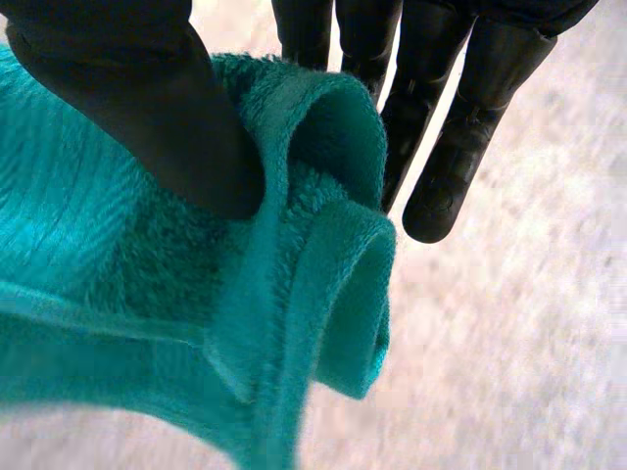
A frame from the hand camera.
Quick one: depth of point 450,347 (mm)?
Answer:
443
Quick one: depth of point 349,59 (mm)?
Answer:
154
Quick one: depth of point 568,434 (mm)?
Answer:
437
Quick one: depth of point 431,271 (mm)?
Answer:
455
